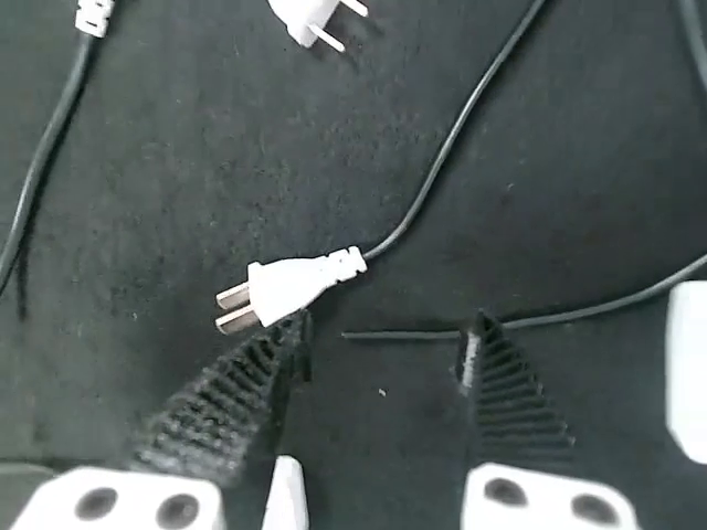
<question>Which is at a greater distance from the camera, the point at 357,264 or the point at 268,377?</question>
<answer>The point at 357,264</answer>
<question>Need to know how much deeper the point at 694,256 is than the point at 478,470. (Unit: millimetres)</question>
<answer>72 mm</answer>
<question>Judging from the image, how far is the point at 357,264 from the point at 478,470? (Unit: millimetres)</question>
<answer>96 mm</answer>
<question>Can you estimate how far the point at 694,256 is from the point at 360,57? (Unit: millimetres)</question>
<answer>118 mm</answer>
